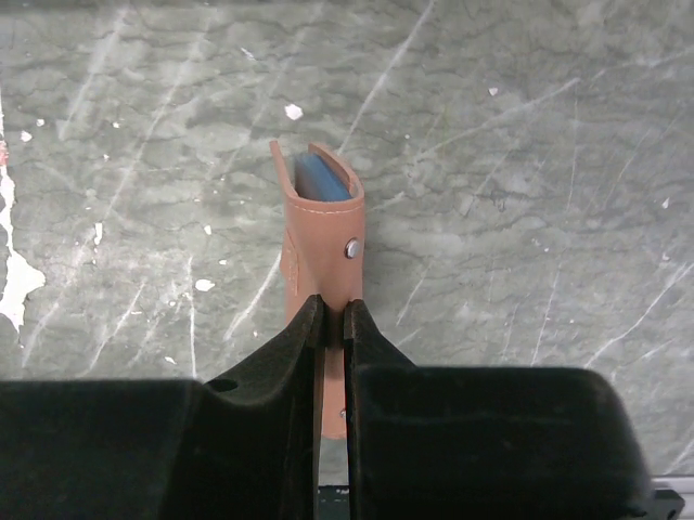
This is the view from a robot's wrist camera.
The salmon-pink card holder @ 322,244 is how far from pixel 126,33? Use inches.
roughly 4.9 in
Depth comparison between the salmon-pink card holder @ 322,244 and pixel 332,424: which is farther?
pixel 332,424
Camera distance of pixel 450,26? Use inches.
roughly 7.6 in
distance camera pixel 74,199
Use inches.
roughly 7.4 in
